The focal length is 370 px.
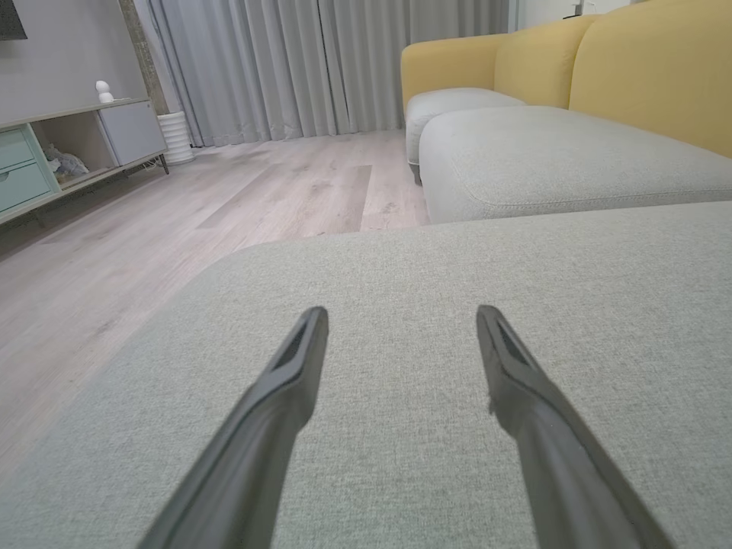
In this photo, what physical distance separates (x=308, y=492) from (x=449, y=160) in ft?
2.765

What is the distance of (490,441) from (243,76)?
153.54 inches

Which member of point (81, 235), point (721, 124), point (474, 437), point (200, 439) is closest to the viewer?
point (474, 437)

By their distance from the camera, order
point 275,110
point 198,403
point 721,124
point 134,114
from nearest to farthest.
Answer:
1. point 198,403
2. point 721,124
3. point 134,114
4. point 275,110

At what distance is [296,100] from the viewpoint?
3.493m

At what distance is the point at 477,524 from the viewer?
0.149 metres

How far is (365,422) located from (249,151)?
3372 mm

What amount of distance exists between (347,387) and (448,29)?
12.208ft

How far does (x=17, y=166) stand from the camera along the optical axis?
167.6 cm

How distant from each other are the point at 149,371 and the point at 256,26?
374.1cm

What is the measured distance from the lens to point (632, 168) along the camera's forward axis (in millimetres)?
602

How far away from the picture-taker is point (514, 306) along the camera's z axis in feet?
0.859

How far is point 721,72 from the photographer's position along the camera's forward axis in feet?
2.304

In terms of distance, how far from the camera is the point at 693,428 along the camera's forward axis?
161mm

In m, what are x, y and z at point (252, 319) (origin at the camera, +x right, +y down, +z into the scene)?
(-0.093, 0.037, 0.313)

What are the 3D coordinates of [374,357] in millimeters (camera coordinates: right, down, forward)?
(6, 55, 242)

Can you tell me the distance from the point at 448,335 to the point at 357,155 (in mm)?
2545

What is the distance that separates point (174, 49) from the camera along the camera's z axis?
3.355m

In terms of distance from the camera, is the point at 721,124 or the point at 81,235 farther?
the point at 81,235

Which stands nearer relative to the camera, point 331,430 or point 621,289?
point 331,430

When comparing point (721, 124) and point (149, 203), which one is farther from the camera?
point (149, 203)

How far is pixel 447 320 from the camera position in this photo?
0.263 meters

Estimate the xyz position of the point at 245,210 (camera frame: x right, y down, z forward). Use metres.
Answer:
(-0.559, -0.296, 1.806)
